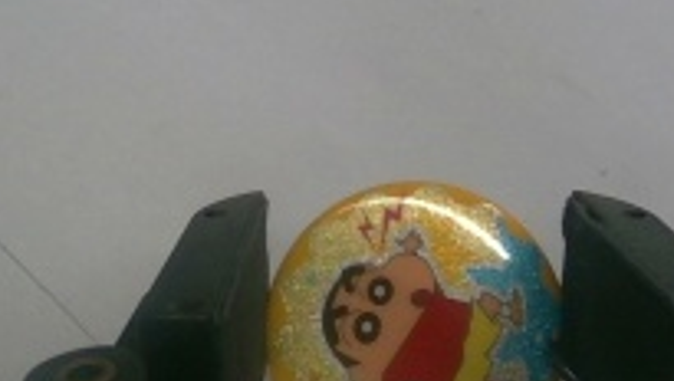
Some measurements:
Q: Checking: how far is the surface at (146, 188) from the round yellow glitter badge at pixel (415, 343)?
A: roughly 90 millimetres
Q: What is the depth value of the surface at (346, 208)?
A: Estimated at 89 millimetres.
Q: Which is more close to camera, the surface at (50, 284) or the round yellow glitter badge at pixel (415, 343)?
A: Closer: the round yellow glitter badge at pixel (415, 343)
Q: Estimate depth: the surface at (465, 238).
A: Roughly 86 millimetres.
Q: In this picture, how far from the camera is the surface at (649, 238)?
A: Somewhere near 83 millimetres.
